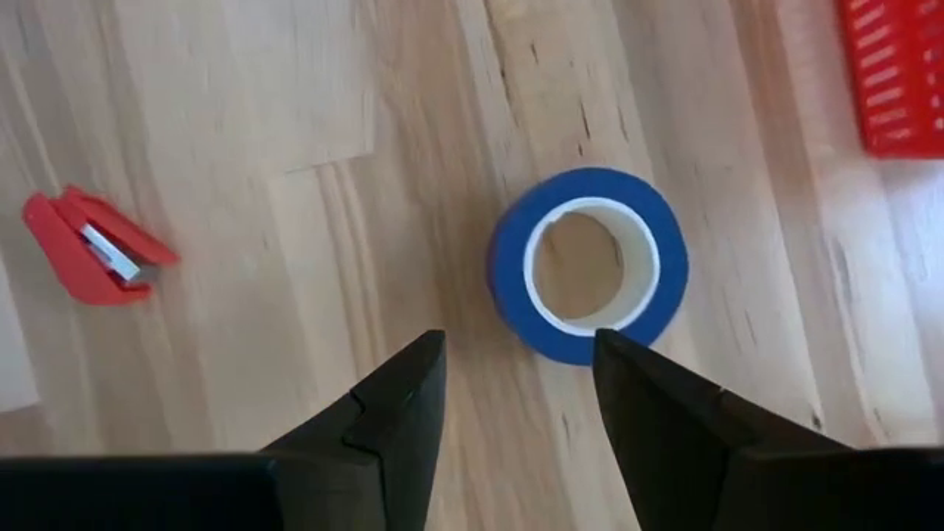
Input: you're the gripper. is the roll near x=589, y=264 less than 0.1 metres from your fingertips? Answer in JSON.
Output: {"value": true}
